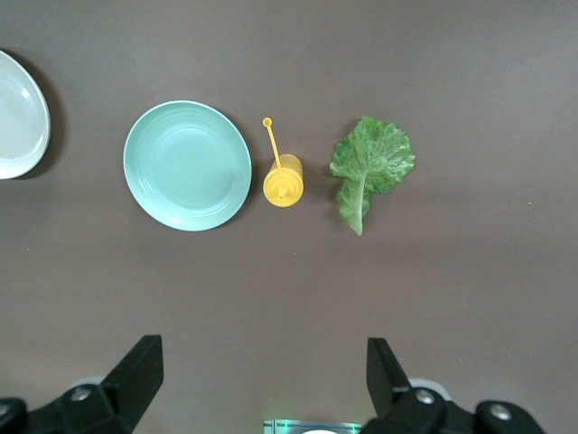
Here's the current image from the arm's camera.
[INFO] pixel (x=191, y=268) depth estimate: 60.8 centimeters
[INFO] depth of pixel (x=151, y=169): 55.2 centimeters
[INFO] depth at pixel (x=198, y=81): 52.0 centimeters
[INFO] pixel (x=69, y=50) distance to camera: 51.6 centimeters
